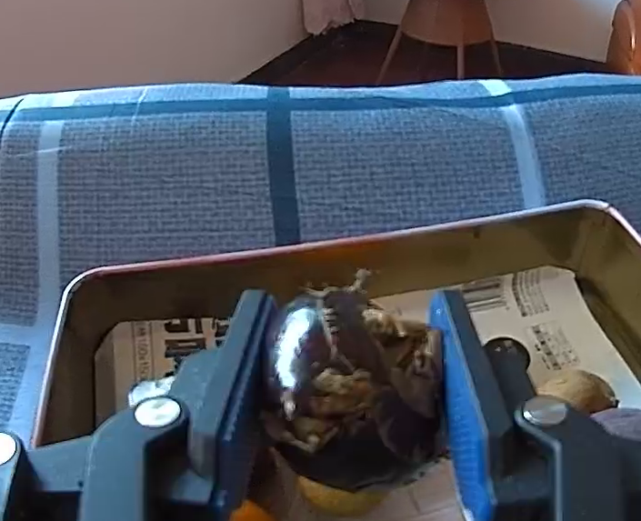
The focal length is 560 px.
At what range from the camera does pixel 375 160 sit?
0.226 m

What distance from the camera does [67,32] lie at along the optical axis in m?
1.216

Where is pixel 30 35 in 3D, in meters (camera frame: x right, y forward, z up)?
(-0.705, 1.120, 0.504)

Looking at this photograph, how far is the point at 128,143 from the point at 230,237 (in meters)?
0.061

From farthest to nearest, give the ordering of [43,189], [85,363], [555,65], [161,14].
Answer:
[555,65], [161,14], [43,189], [85,363]

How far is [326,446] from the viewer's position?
9.2 cm

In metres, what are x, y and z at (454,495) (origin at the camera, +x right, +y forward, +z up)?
(0.040, 0.161, -0.075)

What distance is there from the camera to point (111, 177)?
0.739ft

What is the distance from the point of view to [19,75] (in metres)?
1.135

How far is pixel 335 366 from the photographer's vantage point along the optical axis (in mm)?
95

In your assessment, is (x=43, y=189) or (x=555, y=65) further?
(x=555, y=65)

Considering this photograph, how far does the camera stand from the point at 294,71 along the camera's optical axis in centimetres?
212.9

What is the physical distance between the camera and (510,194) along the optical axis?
22.6 cm

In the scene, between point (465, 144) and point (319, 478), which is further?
point (465, 144)

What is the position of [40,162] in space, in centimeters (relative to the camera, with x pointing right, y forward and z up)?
(-12.6, 22.5, 3.9)

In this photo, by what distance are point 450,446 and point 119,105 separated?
0.681 feet

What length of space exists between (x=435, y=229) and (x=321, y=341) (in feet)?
0.338

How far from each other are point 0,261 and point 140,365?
0.090 meters

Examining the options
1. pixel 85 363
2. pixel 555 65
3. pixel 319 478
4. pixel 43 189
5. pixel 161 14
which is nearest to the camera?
pixel 319 478

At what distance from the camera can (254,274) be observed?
188 millimetres

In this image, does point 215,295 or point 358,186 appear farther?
point 358,186

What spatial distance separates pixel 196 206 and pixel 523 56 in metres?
2.263

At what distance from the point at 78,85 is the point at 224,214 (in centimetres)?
131.2
